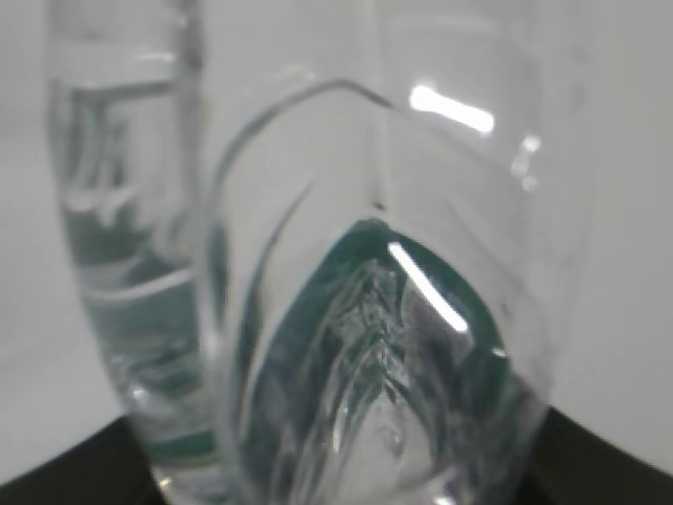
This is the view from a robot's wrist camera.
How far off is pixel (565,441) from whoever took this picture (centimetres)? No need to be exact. 7
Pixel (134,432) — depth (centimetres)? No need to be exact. 7
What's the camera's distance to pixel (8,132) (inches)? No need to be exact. 9
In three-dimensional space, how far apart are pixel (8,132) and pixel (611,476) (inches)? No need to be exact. 10
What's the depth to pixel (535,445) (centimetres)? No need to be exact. 7
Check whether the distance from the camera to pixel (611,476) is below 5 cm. No.
